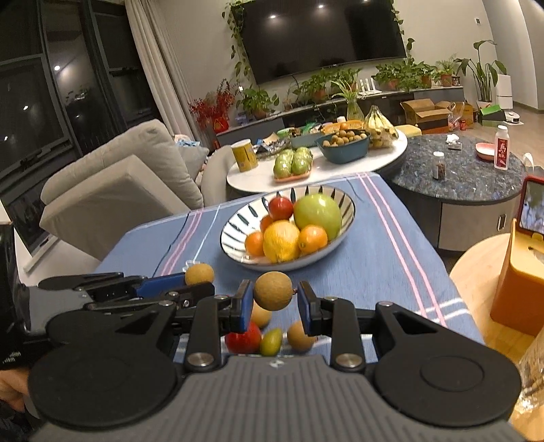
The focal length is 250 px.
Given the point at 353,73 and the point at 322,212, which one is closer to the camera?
the point at 322,212

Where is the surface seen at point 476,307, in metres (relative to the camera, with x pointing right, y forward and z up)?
(0.289, 0.262, -0.117)

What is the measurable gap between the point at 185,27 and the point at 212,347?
3.007 metres

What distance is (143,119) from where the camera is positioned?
6.535 ft

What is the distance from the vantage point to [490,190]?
572 mm

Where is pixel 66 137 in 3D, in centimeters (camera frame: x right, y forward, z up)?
(-129.6, 110.4, 55.3)

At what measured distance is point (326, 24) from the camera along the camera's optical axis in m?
1.880

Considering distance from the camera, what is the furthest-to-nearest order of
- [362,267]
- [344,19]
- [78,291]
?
1. [344,19]
2. [362,267]
3. [78,291]

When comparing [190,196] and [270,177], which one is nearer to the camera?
[190,196]

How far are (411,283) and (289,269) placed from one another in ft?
0.430

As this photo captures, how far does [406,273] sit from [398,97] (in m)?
2.541

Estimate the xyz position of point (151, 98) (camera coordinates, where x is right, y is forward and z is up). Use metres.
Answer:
(-1.233, 2.077, 1.273)

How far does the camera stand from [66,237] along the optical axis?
72.0cm

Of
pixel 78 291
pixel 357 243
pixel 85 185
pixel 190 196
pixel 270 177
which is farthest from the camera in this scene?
pixel 270 177

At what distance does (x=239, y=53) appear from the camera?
2129 millimetres

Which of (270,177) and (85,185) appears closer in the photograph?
(85,185)

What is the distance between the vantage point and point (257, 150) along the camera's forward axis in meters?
1.122

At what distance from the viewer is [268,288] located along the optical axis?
0.136m

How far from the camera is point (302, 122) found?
91.65 inches

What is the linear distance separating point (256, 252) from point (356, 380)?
26.3 cm

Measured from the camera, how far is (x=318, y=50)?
2047mm

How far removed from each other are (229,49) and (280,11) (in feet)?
2.197

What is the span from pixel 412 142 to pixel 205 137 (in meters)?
2.128
